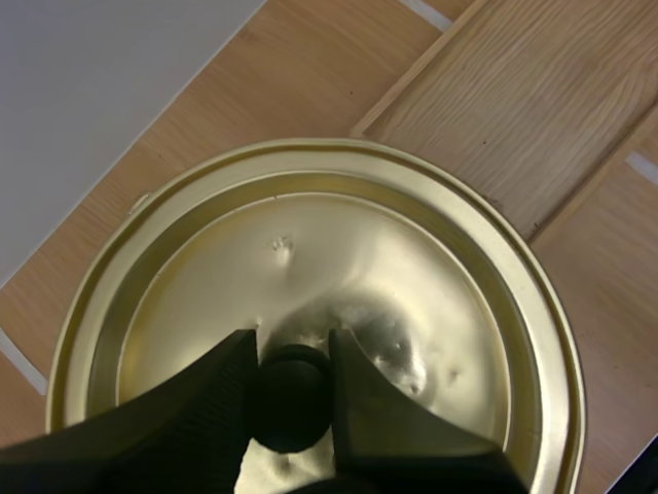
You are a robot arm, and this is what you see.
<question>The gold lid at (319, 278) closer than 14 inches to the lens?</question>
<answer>yes</answer>
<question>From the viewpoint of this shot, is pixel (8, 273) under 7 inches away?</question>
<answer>no</answer>
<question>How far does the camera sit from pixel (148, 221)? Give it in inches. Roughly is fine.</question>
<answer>roughly 6 inches</answer>
